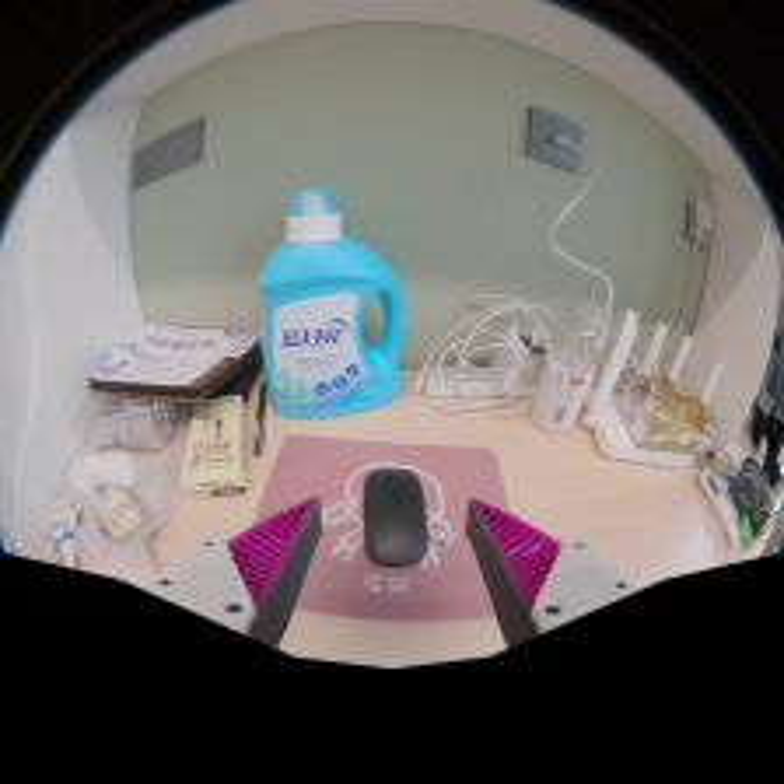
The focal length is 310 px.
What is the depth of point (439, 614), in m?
0.206
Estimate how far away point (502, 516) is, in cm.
12.9
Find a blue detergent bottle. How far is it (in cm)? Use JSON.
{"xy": [316, 288], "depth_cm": 29.7}
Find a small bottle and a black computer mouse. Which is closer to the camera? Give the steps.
Small bottle: at (568, 379), depth ≈ 33.5 cm
Black computer mouse: at (397, 516), depth ≈ 26.9 cm
Comparison: 26.9 < 33.5
Closer to the camera: black computer mouse
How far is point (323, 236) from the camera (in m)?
0.276
